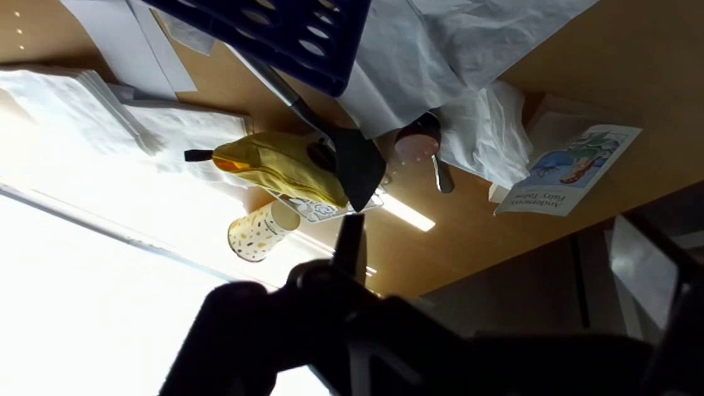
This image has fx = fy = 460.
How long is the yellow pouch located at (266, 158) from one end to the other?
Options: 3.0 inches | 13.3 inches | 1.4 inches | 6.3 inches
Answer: 6.3 inches
